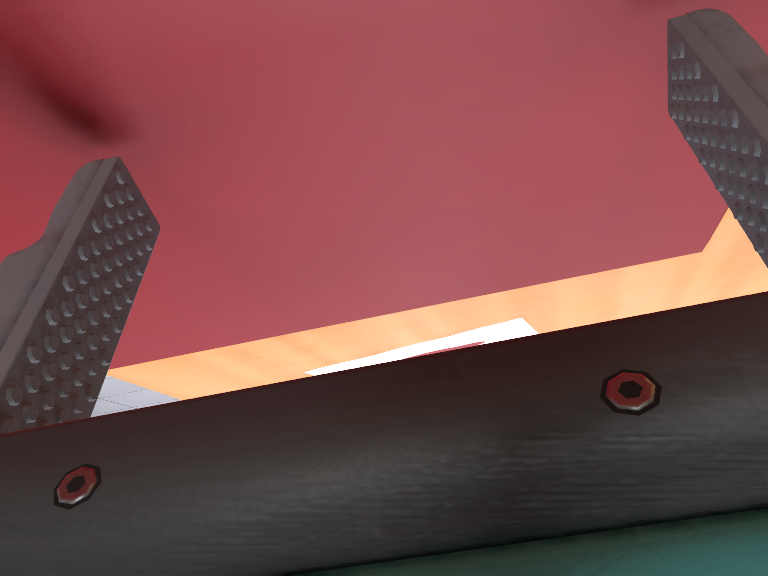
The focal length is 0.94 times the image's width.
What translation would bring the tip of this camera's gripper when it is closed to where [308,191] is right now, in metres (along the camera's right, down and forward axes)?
(-0.021, 0.006, 0.044)

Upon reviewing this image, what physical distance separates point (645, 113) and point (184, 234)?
128mm

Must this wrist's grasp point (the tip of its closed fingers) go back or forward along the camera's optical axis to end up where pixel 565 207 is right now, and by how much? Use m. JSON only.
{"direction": "forward", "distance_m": 0.077}

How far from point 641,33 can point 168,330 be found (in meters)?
0.21

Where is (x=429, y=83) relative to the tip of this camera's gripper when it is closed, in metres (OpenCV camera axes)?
(0.009, -0.012, 0.006)

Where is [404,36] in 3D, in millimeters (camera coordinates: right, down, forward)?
(4, -48, 140)

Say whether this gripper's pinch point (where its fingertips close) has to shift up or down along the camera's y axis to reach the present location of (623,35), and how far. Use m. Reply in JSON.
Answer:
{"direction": "up", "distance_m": 0.020}

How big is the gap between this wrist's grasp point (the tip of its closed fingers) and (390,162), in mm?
35

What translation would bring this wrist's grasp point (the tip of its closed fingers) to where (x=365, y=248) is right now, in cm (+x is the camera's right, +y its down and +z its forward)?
(-0.7, 1.9, 8.6)

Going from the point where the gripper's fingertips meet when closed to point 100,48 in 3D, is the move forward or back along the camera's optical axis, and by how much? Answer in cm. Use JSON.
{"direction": "back", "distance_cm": 1.8}

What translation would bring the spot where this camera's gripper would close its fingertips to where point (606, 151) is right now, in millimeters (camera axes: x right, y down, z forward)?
(59, -5, 46)

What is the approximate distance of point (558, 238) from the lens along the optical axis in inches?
9.87

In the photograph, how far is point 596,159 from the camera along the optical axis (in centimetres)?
19.9

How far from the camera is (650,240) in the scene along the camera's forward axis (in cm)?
26.5

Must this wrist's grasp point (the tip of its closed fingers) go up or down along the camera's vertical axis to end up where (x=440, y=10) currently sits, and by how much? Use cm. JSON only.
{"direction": "up", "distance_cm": 2.0}

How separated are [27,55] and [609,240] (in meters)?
0.20

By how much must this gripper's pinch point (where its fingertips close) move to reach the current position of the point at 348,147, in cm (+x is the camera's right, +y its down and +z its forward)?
(-1.0, -0.2, 2.6)

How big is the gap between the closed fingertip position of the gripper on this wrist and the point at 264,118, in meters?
0.03

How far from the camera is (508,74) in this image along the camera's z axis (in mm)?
156

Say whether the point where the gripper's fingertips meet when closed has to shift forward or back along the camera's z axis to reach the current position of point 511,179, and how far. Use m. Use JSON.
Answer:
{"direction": "forward", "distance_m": 0.054}
